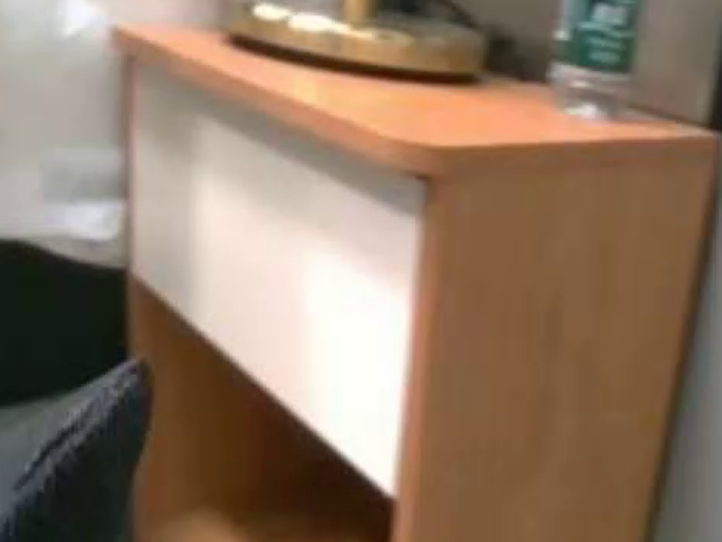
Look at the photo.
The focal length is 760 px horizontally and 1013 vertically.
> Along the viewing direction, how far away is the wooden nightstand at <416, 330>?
Approx. 41.9 cm.
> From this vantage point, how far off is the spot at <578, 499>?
Approx. 56.5 cm.
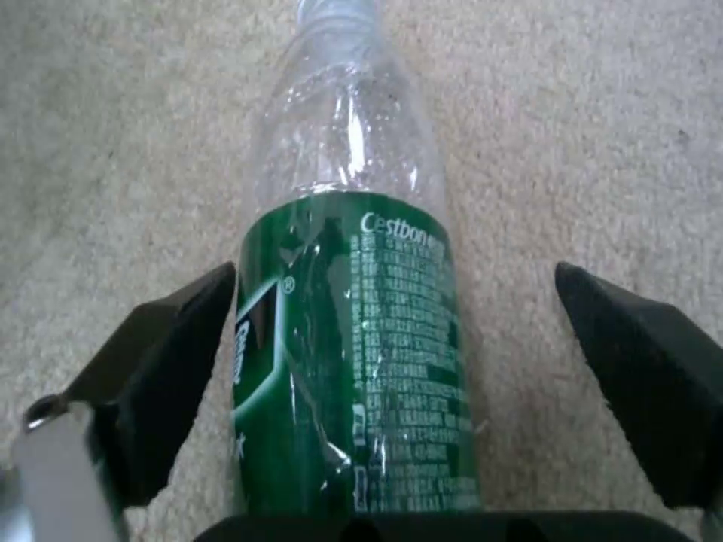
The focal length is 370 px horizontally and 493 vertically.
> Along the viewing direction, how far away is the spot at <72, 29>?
Approx. 19.1 cm.
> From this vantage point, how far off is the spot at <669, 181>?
Approx. 15.9 cm.
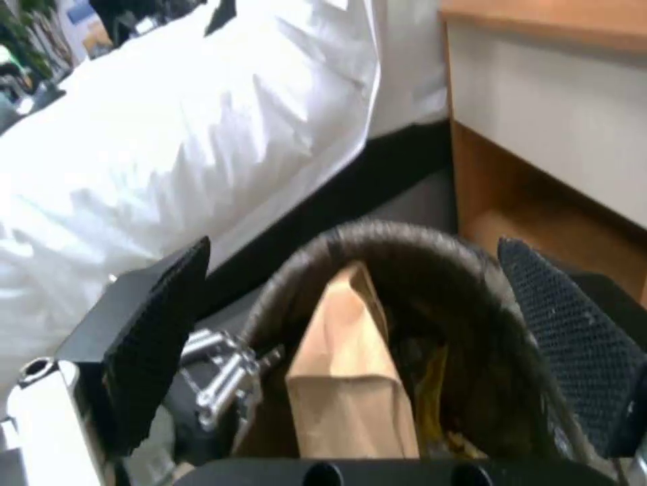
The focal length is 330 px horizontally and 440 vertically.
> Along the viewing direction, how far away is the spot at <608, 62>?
Approx. 33.2 cm.
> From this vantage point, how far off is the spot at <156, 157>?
Approx. 51.6 cm.
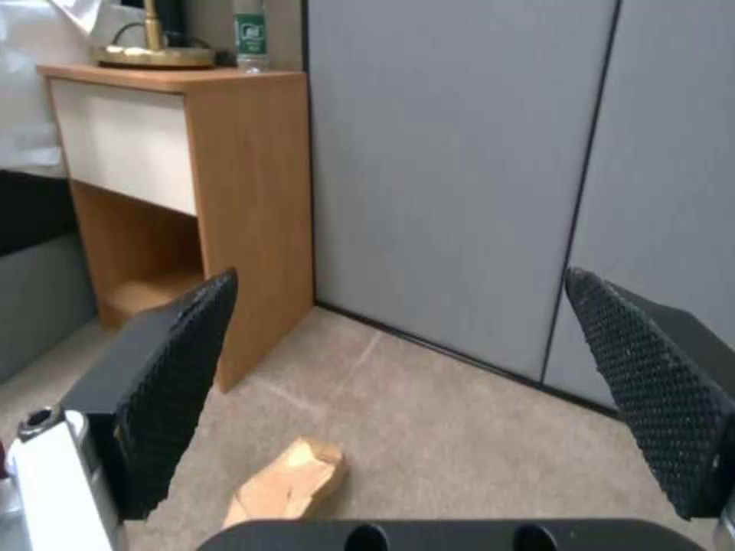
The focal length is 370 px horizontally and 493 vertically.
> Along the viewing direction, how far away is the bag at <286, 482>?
Approx. 54.1 cm.
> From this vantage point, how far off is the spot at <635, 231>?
Approx. 61.5 cm.
